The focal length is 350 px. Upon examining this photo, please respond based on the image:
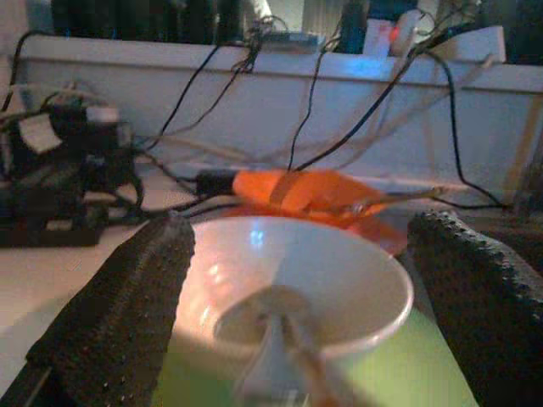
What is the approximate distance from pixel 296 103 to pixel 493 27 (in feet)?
0.99

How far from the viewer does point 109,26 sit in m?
0.60

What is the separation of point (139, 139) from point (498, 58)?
59.0 cm

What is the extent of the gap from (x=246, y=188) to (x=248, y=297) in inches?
7.99

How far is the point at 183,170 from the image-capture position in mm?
614

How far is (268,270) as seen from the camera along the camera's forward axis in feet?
0.89

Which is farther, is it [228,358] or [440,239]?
[228,358]

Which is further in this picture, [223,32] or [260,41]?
[223,32]

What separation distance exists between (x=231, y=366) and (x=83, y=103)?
2.031 ft

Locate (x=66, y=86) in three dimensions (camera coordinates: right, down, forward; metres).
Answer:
(-0.377, -0.212, 0.616)

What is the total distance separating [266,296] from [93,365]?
0.671ft

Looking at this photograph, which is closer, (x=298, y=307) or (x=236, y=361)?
(x=236, y=361)

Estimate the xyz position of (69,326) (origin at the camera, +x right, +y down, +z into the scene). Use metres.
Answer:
(-0.035, 0.021, 0.058)

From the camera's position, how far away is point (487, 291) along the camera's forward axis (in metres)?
0.07

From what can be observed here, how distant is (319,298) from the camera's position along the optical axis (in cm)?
25.4

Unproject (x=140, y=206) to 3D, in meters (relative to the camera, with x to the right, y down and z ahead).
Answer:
(-0.178, 0.004, 0.452)

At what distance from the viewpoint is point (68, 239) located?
1.216 feet

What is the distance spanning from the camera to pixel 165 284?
0.08 meters

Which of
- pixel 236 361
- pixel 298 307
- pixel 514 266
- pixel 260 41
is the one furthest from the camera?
pixel 260 41

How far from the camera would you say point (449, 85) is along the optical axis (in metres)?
0.48

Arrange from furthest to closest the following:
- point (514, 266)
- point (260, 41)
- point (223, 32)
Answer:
1. point (223, 32)
2. point (260, 41)
3. point (514, 266)

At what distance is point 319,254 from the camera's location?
10.52 inches

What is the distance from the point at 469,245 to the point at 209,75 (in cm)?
56.5
